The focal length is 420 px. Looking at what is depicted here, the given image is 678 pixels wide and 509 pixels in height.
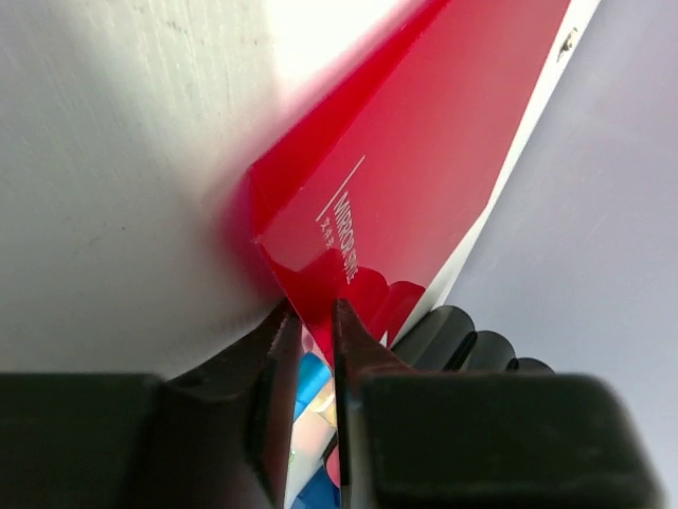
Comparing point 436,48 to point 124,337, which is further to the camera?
point 436,48

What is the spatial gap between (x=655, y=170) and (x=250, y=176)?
42.5 cm

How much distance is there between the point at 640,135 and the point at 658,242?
11.8 centimetres

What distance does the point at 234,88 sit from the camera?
75mm

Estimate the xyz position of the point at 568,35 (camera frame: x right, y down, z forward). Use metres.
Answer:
(0.167, -0.157, 0.290)

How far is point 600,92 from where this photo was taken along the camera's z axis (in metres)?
0.364

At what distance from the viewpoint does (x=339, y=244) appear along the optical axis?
0.131 meters

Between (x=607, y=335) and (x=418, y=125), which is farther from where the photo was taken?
(x=607, y=335)

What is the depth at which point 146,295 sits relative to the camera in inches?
3.42

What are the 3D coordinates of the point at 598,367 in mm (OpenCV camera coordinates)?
(369, 150, 569)

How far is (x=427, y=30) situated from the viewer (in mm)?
108

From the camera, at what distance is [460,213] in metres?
0.311

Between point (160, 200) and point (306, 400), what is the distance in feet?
0.457

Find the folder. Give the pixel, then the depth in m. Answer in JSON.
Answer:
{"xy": [424, 180], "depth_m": 0.179}

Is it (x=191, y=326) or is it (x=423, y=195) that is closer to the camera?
(x=191, y=326)

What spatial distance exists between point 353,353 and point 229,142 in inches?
2.01

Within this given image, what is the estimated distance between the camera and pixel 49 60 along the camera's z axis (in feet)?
0.163

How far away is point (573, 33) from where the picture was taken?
0.307 m
